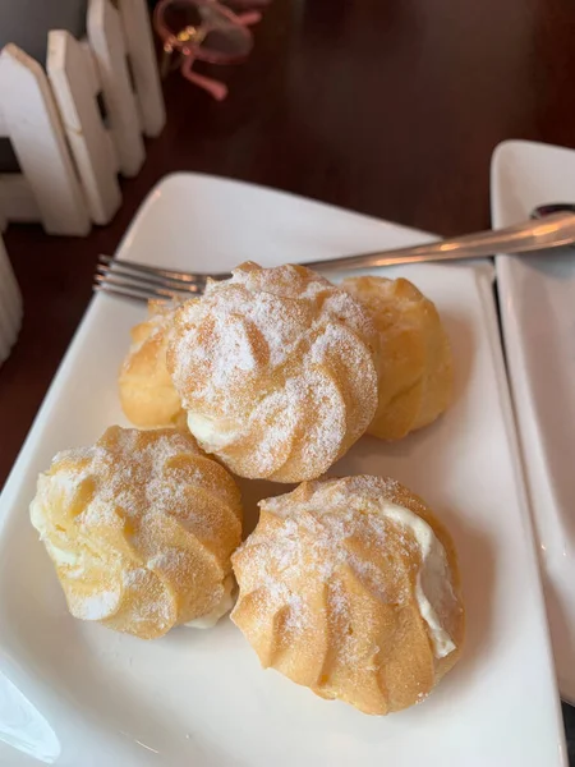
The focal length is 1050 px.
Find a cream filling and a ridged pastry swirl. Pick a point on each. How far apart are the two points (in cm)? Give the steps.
Cream filling: at (427, 574), depth ≈ 23.6 cm
Ridged pastry swirl: at (352, 592), depth ≈ 23.0 cm
Difference across the image ≈ 1.8 cm
Depth difference = 23.6 - 23.0 = 0.6 cm
Distance = sqrt(difference across the image^2 + depth difference^2) = sqrt(1.8^2 + 0.6^2) = 1.9 cm
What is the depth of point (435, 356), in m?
0.283
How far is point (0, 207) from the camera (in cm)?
34.5
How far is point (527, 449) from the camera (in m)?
0.280
